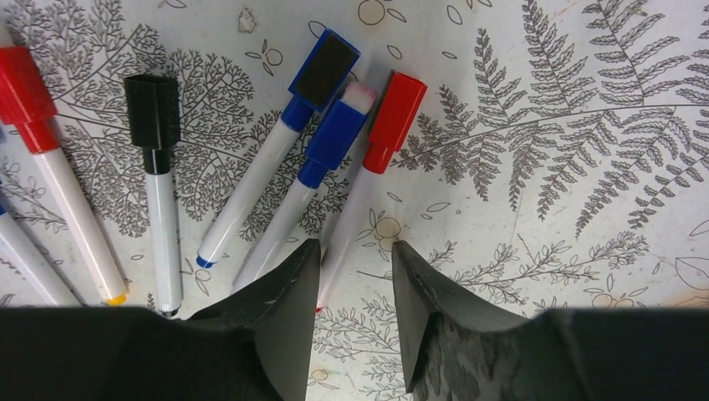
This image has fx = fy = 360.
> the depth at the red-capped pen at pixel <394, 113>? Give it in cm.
Looks like 12 cm.
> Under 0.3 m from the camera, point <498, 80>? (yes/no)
Yes.
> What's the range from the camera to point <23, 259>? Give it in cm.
It's roughly 15 cm from the lens.
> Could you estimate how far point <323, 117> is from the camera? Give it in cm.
Maybe 12 cm.
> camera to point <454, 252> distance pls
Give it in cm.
Around 15 cm.
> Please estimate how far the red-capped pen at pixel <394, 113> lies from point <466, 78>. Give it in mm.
Best guess: 29 mm.
